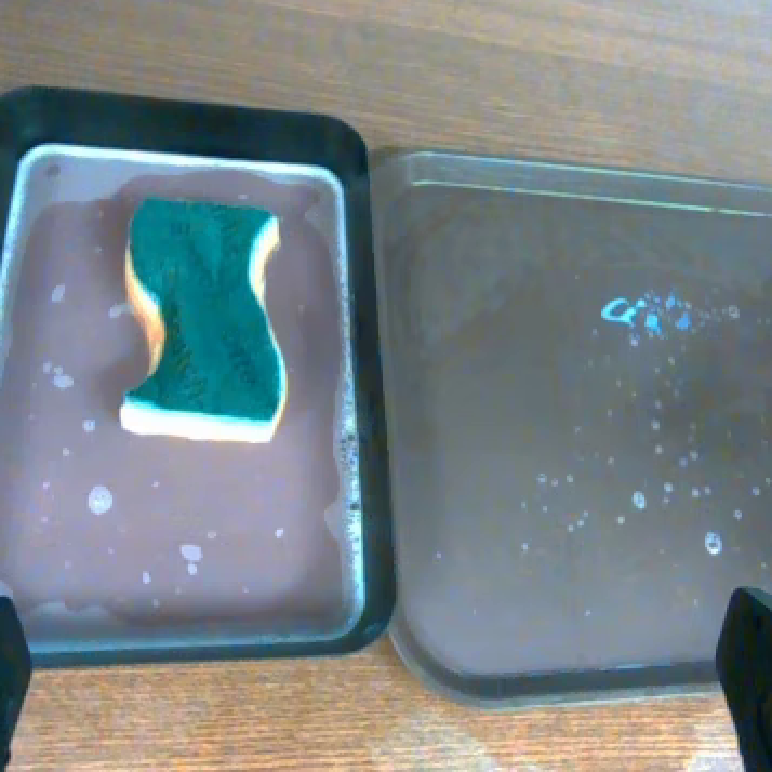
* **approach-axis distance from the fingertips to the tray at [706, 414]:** 27.9 centimeters.
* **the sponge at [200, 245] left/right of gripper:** Left.
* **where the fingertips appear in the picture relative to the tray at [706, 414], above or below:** Below.
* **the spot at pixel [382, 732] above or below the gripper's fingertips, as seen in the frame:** Below.
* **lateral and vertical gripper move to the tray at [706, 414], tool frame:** Right by 18.6 centimeters; down by 11.8 centimeters.
